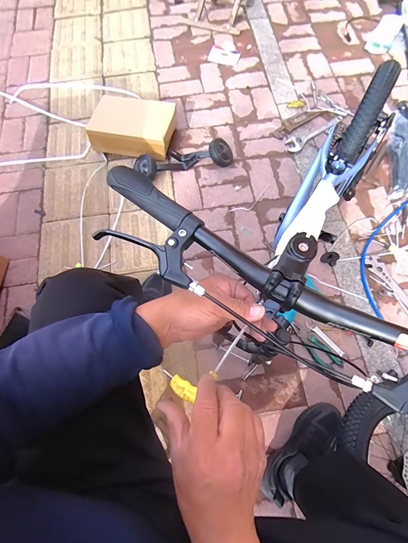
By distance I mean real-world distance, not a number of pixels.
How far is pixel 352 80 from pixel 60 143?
1368 mm

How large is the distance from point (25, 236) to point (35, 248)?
0.07 metres

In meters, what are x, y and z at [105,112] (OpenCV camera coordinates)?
(-0.396, -0.639, 1.103)

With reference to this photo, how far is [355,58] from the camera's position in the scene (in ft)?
4.39

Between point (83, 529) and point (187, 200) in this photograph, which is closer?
point (83, 529)

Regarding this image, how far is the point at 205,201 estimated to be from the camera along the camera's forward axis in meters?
1.06

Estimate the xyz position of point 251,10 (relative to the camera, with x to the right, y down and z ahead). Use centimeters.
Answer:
(25.6, -141.8, 149.3)

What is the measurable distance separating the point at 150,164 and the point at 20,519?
101.1 centimetres

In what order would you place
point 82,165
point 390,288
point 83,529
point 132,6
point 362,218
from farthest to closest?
1. point 132,6
2. point 82,165
3. point 362,218
4. point 390,288
5. point 83,529

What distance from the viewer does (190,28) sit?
4.854ft

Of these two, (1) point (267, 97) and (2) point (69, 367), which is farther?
(1) point (267, 97)

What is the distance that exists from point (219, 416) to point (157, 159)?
3.443 feet

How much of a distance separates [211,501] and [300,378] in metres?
0.66

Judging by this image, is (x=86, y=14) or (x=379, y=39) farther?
(x=86, y=14)

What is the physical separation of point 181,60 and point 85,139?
25.53 inches

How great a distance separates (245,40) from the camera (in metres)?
1.41

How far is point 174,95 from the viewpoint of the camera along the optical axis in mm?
1302

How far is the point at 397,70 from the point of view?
0.69m

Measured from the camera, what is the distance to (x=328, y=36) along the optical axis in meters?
1.41

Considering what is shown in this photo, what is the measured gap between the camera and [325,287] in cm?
91.6

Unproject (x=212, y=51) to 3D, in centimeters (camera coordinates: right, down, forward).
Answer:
(4.2, -111.0, 138.2)

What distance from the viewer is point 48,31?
60.87 inches

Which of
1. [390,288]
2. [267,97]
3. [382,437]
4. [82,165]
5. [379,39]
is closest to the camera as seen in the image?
[382,437]
